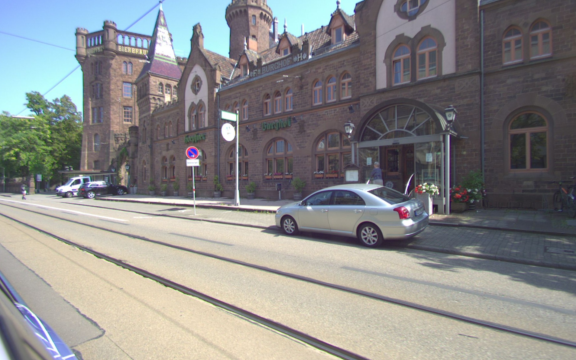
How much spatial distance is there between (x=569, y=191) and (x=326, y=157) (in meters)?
10.1

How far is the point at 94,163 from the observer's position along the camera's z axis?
4279cm

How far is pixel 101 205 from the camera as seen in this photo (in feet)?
80.0

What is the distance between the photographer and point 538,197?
36.0 feet

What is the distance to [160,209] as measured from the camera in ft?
61.6

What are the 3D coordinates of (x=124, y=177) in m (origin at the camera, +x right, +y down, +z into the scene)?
(-21.16, -0.31, 38.81)

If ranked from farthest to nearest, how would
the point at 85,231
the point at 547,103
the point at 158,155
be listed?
the point at 158,155 > the point at 547,103 > the point at 85,231

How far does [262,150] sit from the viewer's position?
787 inches

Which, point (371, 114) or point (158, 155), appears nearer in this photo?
point (371, 114)

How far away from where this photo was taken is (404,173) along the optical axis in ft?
45.6

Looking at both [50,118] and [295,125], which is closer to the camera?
[295,125]

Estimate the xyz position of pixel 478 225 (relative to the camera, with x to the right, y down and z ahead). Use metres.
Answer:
(5.41, 1.27, 8.66)

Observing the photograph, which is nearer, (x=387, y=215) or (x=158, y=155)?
(x=387, y=215)

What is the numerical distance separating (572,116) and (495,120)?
218cm

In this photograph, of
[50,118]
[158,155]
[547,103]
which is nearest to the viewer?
[547,103]

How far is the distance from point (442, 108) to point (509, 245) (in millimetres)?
7227

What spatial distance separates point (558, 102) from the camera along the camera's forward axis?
10.7 metres

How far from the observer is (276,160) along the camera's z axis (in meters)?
19.7

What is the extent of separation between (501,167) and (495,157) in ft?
1.31

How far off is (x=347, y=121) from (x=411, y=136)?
494 cm

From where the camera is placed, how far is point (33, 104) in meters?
69.5

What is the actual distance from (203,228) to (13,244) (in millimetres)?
5158

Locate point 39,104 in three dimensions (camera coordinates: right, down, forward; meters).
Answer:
(-58.25, -17.28, 69.74)
